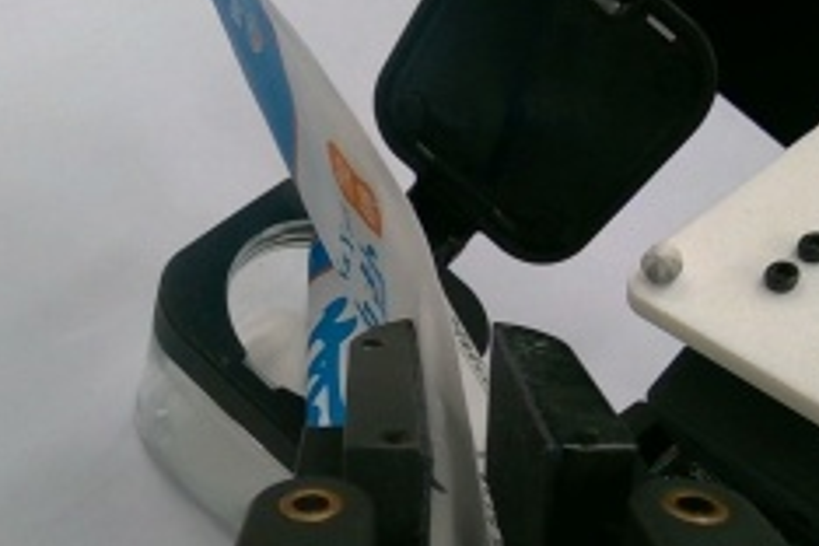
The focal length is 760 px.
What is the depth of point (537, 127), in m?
0.192
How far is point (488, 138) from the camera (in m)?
0.200
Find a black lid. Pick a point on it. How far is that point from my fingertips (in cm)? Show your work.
Where the fingertips would meet: at (447, 421), depth ≈ 11.2 cm
Black lid: at (544, 82), depth ≈ 18.5 cm
Ahead = object depth - fingertip depth = 18.5 - 11.2 = 7.3 cm
Right of the fingertips ≈ 3.1 cm
Down from the fingertips ≈ -7.9 cm
Distance = sqrt(ahead^2 + right^2 + down^2) = sqrt(7.3^2 + 3.1^2 + (-7.9)^2) = 11.2 cm
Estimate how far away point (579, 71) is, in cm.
18.0
